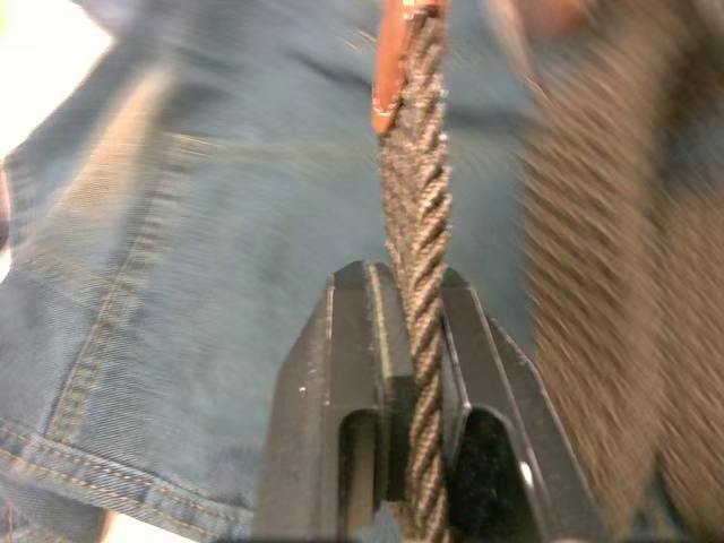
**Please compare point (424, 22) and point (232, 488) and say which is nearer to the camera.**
Point (424, 22) is nearer.

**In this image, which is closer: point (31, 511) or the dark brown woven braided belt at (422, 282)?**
The nearer one is the dark brown woven braided belt at (422, 282).

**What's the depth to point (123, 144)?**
Depth: 21.4 centimeters.

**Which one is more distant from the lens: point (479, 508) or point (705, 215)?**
Point (705, 215), it's more distant.

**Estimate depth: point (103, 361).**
It's 18.6 centimeters away.

